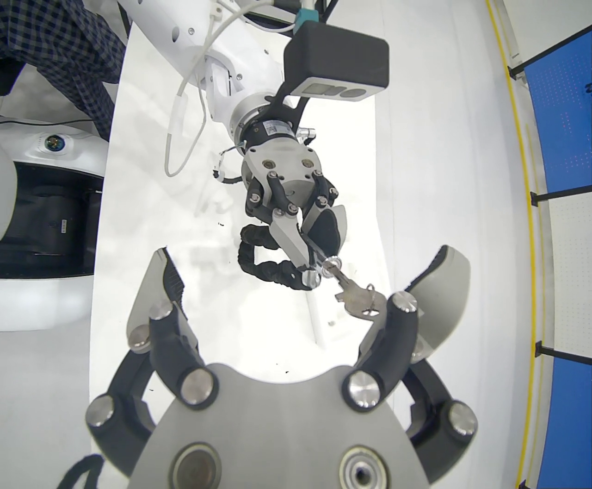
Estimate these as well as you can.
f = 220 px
**Question:** Any idea how far point (472, 26) is from point (489, 361)? Use centimetres. No need to be exact. Digits only.
**Answer:** 321

**Question:** Any idea how far point (280, 207) is from point (496, 408)? Use centimetres. No need to be exact. Digits only.
**Answer:** 266

**Question:** Any idea how far point (62, 302) is from point (123, 276)? Use centimetres. No need to be exact. Digits only.
**Answer:** 37

